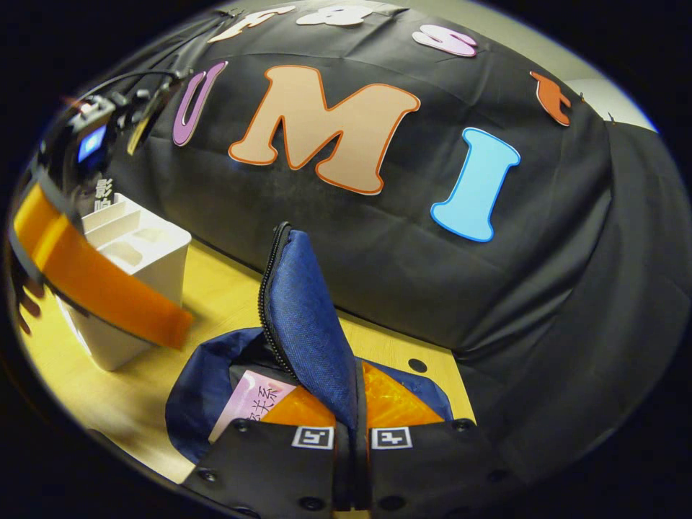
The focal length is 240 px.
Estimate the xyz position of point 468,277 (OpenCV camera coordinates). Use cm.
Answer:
(30.7, 4.9, 52.2)

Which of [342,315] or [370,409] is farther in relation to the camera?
[342,315]

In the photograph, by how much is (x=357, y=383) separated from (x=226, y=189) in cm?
62.3

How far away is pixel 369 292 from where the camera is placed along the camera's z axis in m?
0.586

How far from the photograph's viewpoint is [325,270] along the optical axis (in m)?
0.586

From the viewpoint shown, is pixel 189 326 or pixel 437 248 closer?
pixel 189 326

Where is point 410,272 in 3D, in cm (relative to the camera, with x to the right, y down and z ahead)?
(15.7, 3.7, 54.7)

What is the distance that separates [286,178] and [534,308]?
803mm

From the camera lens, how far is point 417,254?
1.738 feet

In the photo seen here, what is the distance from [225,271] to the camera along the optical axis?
1.947 ft

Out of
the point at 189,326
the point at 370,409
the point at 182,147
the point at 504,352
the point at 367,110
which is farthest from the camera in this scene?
the point at 504,352

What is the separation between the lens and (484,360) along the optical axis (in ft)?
1.895

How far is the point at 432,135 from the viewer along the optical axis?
432 millimetres

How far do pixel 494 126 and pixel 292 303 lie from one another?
0.635 m

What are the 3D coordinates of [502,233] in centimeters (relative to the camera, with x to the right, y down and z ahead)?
(38.7, -7.5, 47.5)

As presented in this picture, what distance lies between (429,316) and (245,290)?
0.496 m

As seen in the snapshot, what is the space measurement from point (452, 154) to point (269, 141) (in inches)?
16.95

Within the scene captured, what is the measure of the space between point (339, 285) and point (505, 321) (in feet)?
1.638

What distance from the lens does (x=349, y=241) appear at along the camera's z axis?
1.802 ft

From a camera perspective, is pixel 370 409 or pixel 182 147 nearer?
pixel 370 409

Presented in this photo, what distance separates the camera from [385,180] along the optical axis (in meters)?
0.486

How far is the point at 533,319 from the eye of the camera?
1.686ft

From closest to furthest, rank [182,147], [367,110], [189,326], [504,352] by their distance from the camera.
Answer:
[189,326], [367,110], [182,147], [504,352]
